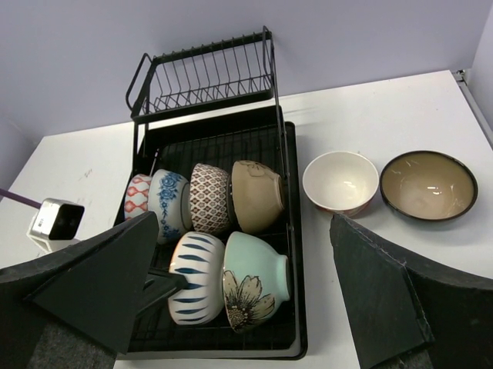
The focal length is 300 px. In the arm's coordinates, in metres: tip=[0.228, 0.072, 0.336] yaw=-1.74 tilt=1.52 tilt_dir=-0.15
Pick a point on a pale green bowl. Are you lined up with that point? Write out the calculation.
Pale green bowl: pixel (256, 277)
Where the gripper would land if lowered straight down: (317, 338)
Error right in the picture ≈ -0.046 m
Error up in the picture ≈ 0.040 m
Picture right, in the arm's axes = (cos(yaw), sin(yaw)) = (cos(-1.74), sin(-1.74)) = (-0.168, -0.986)
Picture up, in the arm's axes = (-sin(yaw), cos(yaw)) = (0.986, -0.168)
Move = error right · picture right + error up · picture up = -0.046 · (-0.168, -0.986) + 0.040 · (0.986, -0.168) = (0.047, 0.039) m
New position = tip + move = (0.228, 0.072) + (0.047, 0.039) = (0.275, 0.111) m
Length of the move = √(0.047² + 0.039²) = 0.061 m
Lined up (within 0.02 m)? 0.061 ≥ 0.02, so no
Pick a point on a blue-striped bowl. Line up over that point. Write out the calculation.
Blue-striped bowl: pixel (197, 257)
Where the gripper would land if lowered straight down: (317, 338)
Error right in the picture ≈ -0.117 m
Error up in the picture ≈ 0.068 m
Picture right, in the arm's axes = (cos(yaw), sin(yaw)) = (cos(-1.74), sin(-1.74)) = (-0.168, -0.986)
Picture up, in the arm's axes = (-sin(yaw), cos(yaw)) = (0.986, -0.168)
Move = error right · picture right + error up · picture up = -0.117 · (-0.168, -0.986) + 0.068 · (0.986, -0.168) = (0.087, 0.104) m
New position = tip + move = (0.228, 0.072) + (0.087, 0.104) = (0.315, 0.176) m
Length of the move = √(0.087² + 0.104²) = 0.136 m
Lined up already (within 0.02 m)? 0.136 ≥ 0.02, so no
